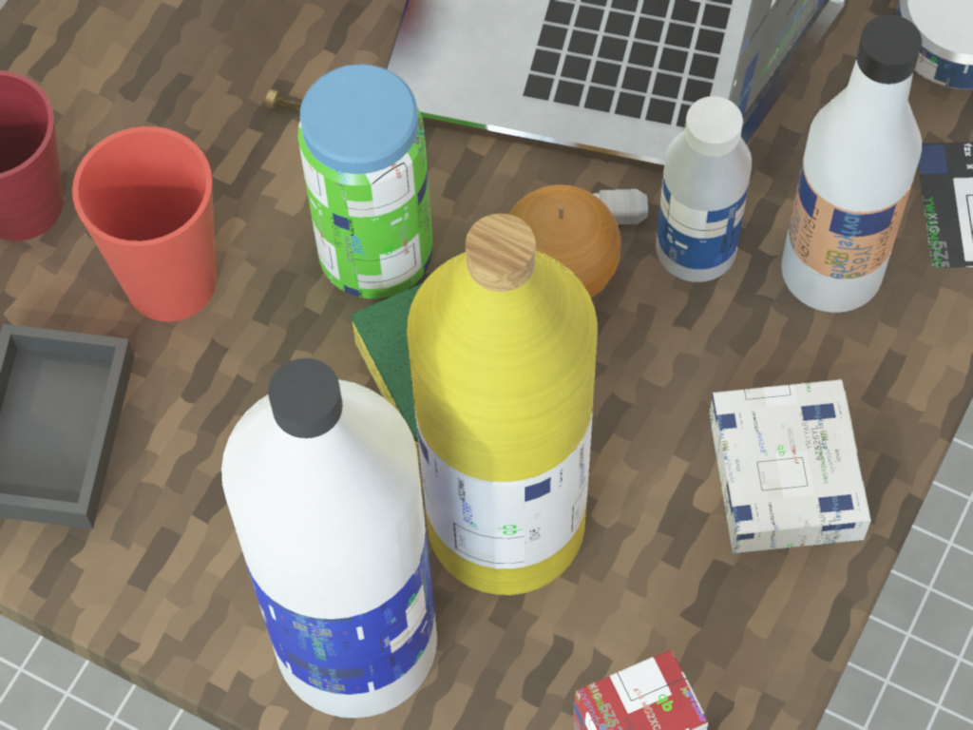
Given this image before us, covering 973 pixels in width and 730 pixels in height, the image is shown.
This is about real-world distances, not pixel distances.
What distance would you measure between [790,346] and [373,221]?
25.6 cm

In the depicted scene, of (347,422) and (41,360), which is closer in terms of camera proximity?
(347,422)

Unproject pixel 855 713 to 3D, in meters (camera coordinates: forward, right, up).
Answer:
(1.970, 0.336, -0.317)

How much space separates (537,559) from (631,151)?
0.928 ft

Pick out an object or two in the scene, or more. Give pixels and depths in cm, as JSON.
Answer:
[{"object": "tray", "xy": [58, 421], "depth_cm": 123.7}, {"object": "box", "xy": [789, 466], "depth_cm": 118.9}]

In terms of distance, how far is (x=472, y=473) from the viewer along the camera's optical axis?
41.27 inches

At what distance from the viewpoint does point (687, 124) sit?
1.161 metres

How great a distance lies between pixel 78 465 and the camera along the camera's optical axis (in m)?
1.225

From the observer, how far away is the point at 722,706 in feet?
3.803

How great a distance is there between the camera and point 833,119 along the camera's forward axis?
44.47 inches

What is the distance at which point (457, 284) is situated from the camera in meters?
0.959

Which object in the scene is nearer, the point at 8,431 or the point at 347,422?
the point at 347,422

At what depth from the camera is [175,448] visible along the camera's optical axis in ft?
4.043

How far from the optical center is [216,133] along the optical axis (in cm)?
132.6

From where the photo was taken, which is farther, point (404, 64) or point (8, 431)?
point (404, 64)

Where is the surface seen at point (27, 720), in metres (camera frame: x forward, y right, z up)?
(1.980, -0.420, -0.324)

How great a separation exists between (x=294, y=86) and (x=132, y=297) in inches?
7.20

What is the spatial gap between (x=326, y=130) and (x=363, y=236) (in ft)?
0.258
